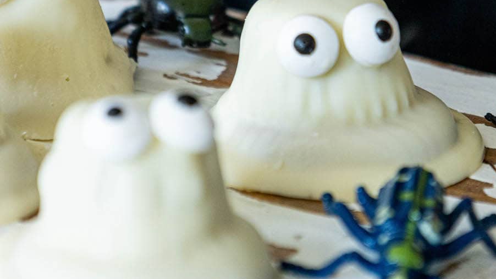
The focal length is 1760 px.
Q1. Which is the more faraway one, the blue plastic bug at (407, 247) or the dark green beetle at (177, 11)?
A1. The dark green beetle.

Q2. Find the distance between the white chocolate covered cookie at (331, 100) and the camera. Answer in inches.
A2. 13.4 inches.

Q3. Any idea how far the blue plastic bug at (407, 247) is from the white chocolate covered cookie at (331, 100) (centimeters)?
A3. 4.2 centimeters.

